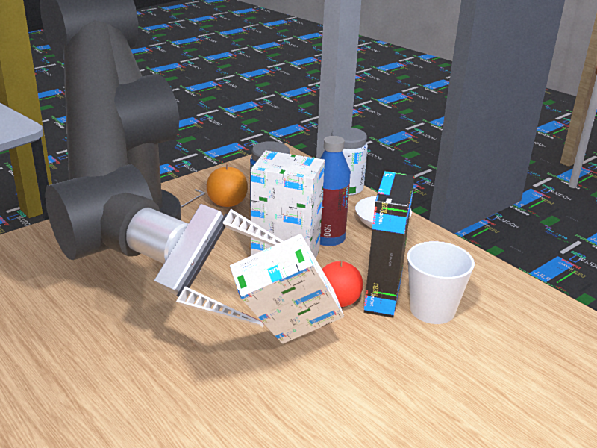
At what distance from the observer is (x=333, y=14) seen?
231.1 cm

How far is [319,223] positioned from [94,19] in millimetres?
437

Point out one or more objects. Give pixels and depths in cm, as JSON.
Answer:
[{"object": "box", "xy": [388, 243], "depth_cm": 92.9}, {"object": "cup", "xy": [434, 290], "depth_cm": 94.0}, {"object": "bottle", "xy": [334, 193], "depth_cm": 108.6}]

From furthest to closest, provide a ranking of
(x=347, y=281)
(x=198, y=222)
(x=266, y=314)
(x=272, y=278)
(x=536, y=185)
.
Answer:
1. (x=536, y=185)
2. (x=347, y=281)
3. (x=198, y=222)
4. (x=266, y=314)
5. (x=272, y=278)

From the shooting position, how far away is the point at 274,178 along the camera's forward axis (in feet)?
3.29

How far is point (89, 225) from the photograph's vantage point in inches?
35.97

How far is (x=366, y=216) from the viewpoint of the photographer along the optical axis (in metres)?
1.20

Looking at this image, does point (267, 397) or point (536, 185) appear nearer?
point (267, 397)

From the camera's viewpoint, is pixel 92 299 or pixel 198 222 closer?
pixel 198 222

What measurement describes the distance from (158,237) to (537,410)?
1.617 ft

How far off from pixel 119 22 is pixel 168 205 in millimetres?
285

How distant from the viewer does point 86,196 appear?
3.012ft

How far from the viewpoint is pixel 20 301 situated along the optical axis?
0.99 meters

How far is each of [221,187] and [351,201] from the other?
0.23 m

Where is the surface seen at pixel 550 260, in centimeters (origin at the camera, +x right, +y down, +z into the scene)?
(79.3, 11.4, 230.1)

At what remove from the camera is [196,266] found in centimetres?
88.8

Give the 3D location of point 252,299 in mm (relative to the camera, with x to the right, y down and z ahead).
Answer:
(-49, 81, 782)

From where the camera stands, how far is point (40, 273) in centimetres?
104.6
